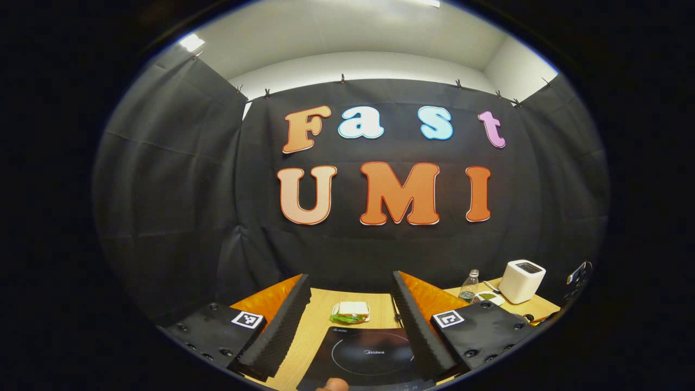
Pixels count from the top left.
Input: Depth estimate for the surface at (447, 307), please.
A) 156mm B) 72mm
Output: B
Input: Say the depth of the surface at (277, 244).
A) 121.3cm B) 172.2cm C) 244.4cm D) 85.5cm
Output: D
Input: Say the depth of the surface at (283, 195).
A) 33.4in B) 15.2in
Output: A
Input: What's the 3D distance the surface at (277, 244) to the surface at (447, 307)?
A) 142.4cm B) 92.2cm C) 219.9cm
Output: B
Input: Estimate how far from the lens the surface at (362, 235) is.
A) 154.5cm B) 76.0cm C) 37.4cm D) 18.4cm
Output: B
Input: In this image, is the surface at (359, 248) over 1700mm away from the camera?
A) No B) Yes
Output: A
